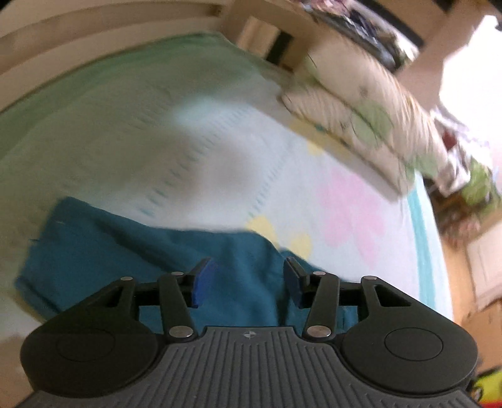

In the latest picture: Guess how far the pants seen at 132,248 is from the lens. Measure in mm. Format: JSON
{"answer_mm": 258}
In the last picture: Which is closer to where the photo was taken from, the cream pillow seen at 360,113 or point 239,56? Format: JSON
{"answer": "cream pillow seen at 360,113"}
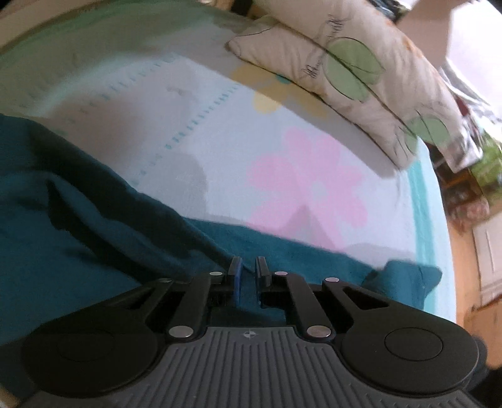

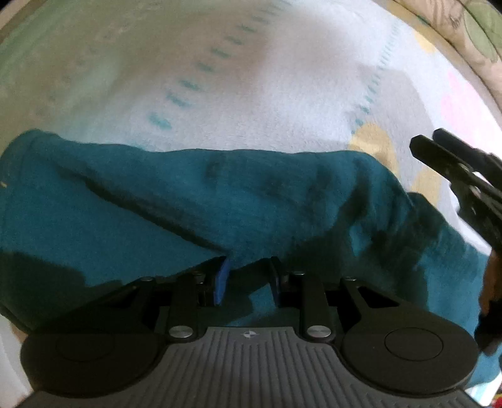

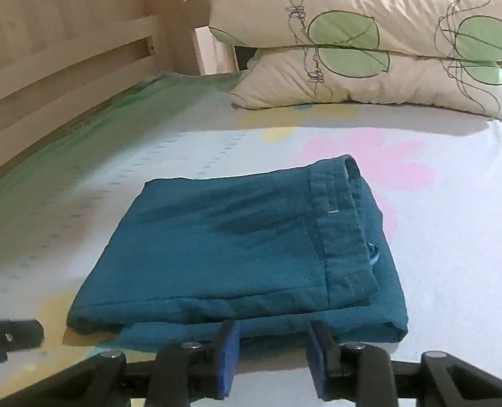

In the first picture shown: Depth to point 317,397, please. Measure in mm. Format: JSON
{"answer_mm": 38}
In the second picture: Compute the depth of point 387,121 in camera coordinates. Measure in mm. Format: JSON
{"answer_mm": 444}
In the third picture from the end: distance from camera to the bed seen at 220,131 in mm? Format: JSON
{"answer_mm": 343}
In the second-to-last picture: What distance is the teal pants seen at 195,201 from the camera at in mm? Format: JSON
{"answer_mm": 141}
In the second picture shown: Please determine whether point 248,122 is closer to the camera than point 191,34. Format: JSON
{"answer": true}
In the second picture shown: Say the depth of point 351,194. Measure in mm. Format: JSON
{"answer_mm": 396}
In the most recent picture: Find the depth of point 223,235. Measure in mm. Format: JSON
{"answer_mm": 366}
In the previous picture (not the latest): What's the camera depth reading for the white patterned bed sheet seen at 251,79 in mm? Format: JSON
{"answer_mm": 183}
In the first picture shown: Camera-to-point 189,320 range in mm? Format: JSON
{"answer_mm": 65}
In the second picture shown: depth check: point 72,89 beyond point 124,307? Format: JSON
{"answer": true}
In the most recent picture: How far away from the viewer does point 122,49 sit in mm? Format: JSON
{"answer_mm": 1061}
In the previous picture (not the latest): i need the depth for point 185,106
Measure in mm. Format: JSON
{"answer_mm": 170}
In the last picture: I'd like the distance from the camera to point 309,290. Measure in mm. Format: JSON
{"answer_mm": 273}
